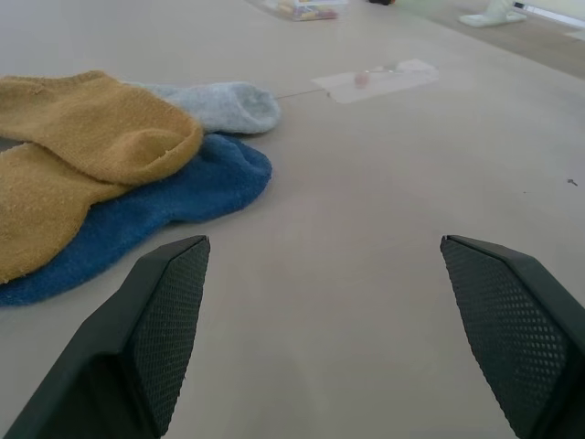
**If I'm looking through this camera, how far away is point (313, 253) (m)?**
approx. 0.181 m

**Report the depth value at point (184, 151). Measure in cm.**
approx. 19.9 cm

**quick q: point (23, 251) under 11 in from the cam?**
yep

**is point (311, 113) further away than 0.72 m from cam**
nope

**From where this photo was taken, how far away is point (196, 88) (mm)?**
approx. 269 mm

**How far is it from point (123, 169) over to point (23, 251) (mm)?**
approx. 58 mm

